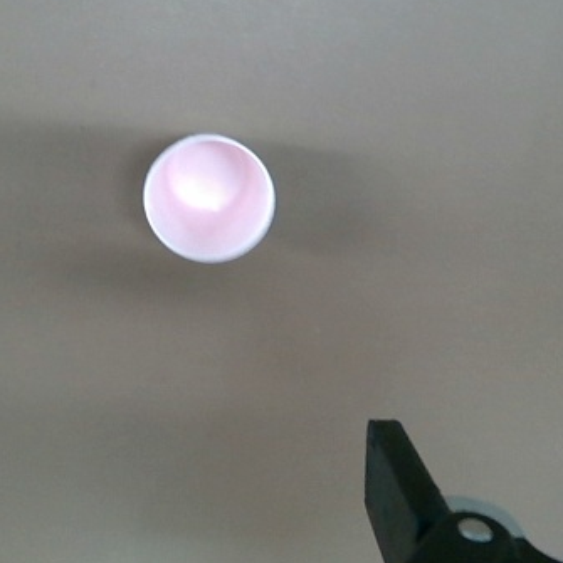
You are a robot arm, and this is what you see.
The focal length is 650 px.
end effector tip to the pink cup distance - 29.1 centimetres
